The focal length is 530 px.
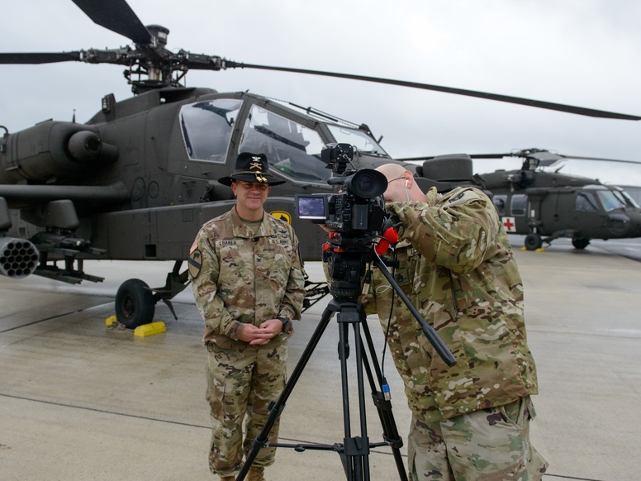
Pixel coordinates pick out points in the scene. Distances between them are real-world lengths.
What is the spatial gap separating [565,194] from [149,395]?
15372 mm

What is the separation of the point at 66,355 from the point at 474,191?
4.48m

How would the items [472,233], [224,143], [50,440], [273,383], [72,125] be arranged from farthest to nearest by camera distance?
[72,125] → [224,143] → [50,440] → [273,383] → [472,233]

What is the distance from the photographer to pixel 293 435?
11.0ft

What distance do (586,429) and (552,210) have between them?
14360 mm

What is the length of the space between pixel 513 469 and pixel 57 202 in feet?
19.5

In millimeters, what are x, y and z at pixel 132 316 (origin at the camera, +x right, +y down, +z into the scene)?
(-2147, 863, 5973)

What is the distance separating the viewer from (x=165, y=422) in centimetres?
351

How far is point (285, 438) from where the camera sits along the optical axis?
3295mm

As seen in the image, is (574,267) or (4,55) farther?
(574,267)

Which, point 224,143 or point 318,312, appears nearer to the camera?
point 224,143

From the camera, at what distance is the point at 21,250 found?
577cm

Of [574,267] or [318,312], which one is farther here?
[574,267]

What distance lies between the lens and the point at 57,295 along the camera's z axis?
8.37 metres

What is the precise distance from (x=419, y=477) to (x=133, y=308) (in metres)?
4.73

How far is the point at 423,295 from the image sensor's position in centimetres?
200

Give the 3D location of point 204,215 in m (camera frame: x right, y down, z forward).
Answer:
(-1.16, -0.25, 5.24)

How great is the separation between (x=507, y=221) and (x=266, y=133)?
13991 millimetres

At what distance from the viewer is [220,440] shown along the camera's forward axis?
2.53 meters

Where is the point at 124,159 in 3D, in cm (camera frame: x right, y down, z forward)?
(-250, -104, 665)

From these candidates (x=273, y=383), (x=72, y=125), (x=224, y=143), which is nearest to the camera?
(x=273, y=383)

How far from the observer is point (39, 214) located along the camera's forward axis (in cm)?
658

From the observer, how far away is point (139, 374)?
4.48 meters
